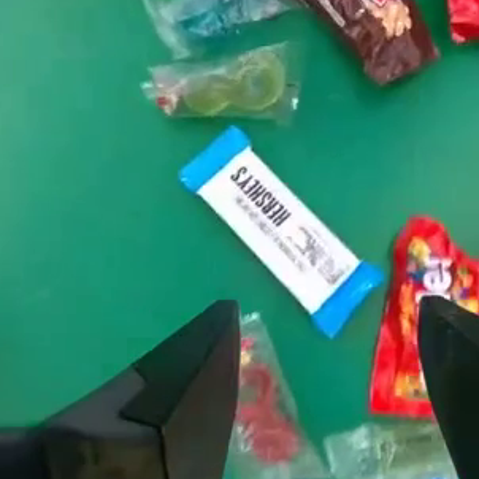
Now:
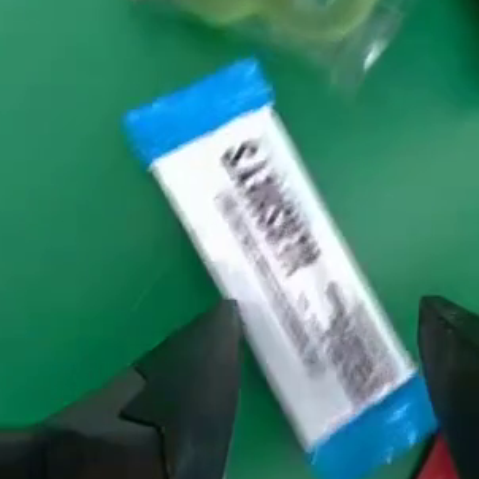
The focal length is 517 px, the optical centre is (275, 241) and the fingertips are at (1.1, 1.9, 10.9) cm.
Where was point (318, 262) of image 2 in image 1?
[291, 216]
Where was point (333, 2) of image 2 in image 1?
[263, 88]
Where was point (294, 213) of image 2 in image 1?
[273, 196]
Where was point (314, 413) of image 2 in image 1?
[309, 293]
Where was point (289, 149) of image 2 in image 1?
[263, 165]
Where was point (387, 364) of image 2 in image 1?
[343, 259]
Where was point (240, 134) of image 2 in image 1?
[236, 165]
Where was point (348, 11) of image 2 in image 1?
[272, 90]
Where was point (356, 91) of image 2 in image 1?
[291, 124]
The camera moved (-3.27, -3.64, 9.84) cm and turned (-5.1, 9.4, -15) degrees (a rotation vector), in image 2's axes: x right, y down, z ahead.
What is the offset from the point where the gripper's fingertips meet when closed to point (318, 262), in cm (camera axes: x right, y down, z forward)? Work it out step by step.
Same point in image 1: (291, 216)
Lens distortion: small
Without the rotation = (291, 216) rotated by (5.1, -9.4, 15) degrees = (219, 164)
Parallax in x = 219 - 318 = -99 px
Pixels from centre = 219 - 275 = -56 px
Depth = (focal length * move right - pixels from centre * move ahead) / parallax = (517 * (-3.27) - (-56) * 9.84) / (-99) = (-1690.59 - (-551.04)) / (-99) = -1139.55 / (-99) = 11.5 cm
Right of the camera = (x - centre x) * depth / focal length = (318 - 275) * 11.5 / 517 = 1.0 cm
Down from the camera = (y - centre y) * depth / focal length = (262 - 241) * 11.5 / 517 = 0.5 cm
Offset = (right, down, depth) - fingertips = (1.0, 0.5, 11.5) - (1.1, 1.9, 10.9) = (-0.1, -1.4, 0.6) cm
If I closed now, would that point be between the fingertips? maybe
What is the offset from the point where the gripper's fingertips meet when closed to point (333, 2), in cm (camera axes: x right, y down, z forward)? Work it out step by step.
Same point in image 1: (263, 88)
Lens distortion: small
Without the rotation = (263, 88) rotated by (5.1, -9.4, 15) degrees = (225, 26)
Parallax in x = 225 - 333 = -108 px
Pixels from centre = 225 - 275 = -50 px
Depth = (focal length * move right - pixels from centre * move ahead) / parallax = (517 * (-3.27) - (-50) * 9.84) / (-108) = (-1690.59 - (-492)) / (-108) = -1198.59 / (-108) = 11.1 cm
Right of the camera = (x - centre x) * depth / focal length = (333 - 275) * 11.1 / 517 = 1.2 cm
Down from the camera = (y - centre y) * depth / focal length = (2 - 241) * 11.1 / 517 = -5.1 cm
Offset = (right, down, depth) - fingertips = (1.2, -5.1, 11.1) - (1.1, 1.9, 10.9) = (0.1, -7.0, 0.2) cm
If I closed now, would that point be between the fingertips? no
